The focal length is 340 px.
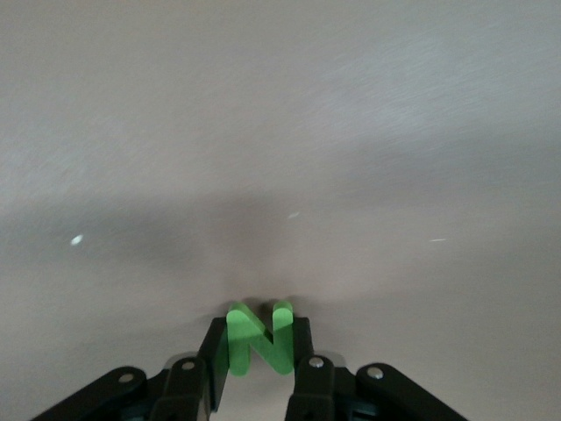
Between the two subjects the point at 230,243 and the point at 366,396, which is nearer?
the point at 366,396

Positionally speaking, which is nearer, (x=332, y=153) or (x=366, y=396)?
(x=366, y=396)

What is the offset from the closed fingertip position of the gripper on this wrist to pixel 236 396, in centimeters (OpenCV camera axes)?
(-1.3, 3.4, 0.8)

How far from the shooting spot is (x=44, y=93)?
0.493ft

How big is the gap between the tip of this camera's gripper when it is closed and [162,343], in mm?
49

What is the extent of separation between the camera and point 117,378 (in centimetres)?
10.6

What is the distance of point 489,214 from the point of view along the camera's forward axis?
0.531 ft

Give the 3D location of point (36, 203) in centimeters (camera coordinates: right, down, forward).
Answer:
(-11.5, -0.4, 15.7)

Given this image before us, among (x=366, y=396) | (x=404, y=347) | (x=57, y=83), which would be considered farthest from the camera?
(x=404, y=347)

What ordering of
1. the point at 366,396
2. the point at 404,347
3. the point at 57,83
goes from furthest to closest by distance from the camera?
the point at 404,347 → the point at 57,83 → the point at 366,396

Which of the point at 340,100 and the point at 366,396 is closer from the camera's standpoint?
the point at 366,396

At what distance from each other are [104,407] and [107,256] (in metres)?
0.081

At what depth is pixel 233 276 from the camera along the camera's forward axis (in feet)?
0.536

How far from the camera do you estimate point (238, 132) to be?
15.4 cm

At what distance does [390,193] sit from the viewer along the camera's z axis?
0.159 meters

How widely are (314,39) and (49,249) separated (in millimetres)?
157

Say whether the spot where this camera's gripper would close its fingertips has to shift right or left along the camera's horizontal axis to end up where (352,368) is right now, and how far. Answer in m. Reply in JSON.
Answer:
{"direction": "right", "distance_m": 0.046}

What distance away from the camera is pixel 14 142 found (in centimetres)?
15.3

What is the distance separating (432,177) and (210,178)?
4.08 inches

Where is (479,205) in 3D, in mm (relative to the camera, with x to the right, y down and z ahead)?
(94, -3, 161)

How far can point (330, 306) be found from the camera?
16.6 centimetres

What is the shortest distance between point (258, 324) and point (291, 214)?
5.2 cm

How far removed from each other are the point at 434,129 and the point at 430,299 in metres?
0.082

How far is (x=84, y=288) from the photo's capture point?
0.163m

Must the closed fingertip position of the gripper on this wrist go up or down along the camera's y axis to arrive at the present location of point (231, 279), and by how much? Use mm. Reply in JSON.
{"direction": "up", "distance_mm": 27}

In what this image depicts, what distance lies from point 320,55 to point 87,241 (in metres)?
0.138

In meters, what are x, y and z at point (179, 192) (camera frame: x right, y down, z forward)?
(-0.048, -0.009, 0.157)
